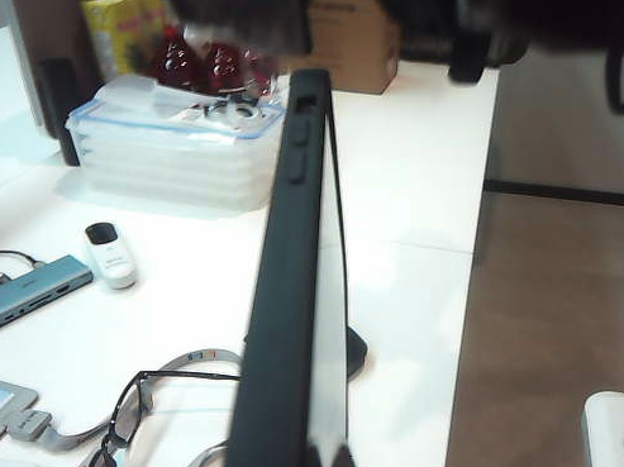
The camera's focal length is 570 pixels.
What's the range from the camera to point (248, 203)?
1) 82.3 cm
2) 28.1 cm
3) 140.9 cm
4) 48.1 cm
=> 1)
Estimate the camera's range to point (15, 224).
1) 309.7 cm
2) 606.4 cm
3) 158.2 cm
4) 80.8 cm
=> 4)
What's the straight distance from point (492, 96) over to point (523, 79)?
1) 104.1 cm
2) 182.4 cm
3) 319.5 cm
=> 1)
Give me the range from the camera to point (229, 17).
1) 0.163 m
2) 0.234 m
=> 1)
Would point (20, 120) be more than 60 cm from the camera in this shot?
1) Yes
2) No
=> 1)
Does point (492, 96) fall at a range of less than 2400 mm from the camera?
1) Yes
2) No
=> 1)
